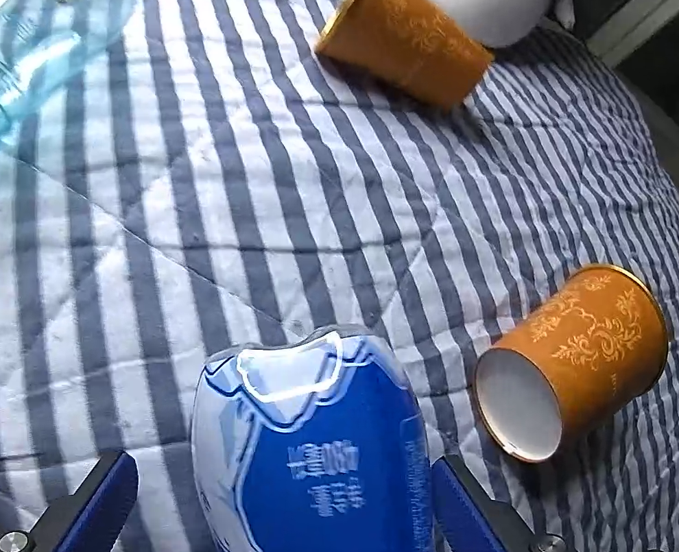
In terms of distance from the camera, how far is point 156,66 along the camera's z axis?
0.607 feet

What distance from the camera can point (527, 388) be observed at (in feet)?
0.491

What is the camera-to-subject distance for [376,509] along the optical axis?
8.5 cm

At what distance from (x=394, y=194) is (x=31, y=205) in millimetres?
164

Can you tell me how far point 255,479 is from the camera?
8.6 cm

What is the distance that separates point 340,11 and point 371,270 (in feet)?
0.466

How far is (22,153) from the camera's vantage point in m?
0.139

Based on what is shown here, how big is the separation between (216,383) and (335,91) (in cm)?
18.7

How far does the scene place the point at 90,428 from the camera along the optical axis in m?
0.115

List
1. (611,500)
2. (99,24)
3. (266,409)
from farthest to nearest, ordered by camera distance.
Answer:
(611,500) → (99,24) → (266,409)

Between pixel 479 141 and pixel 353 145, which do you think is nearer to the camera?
pixel 353 145

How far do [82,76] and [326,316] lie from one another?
168 mm

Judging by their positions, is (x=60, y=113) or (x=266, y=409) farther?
(x=60, y=113)

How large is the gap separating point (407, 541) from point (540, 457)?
0.305ft

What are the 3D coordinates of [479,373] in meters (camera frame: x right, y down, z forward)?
(0.063, 0.041, 0.179)

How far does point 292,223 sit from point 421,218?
6.8 cm

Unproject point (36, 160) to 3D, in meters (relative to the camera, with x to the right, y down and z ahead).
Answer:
(-0.123, -0.055, 0.140)

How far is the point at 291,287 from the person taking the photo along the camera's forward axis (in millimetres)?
165

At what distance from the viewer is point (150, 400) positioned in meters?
0.127

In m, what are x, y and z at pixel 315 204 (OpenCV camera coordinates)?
(-0.010, -0.032, 0.186)

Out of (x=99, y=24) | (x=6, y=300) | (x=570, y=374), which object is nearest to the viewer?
(x=6, y=300)

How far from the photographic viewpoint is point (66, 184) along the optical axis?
142 mm

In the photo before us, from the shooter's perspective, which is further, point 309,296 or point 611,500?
point 611,500
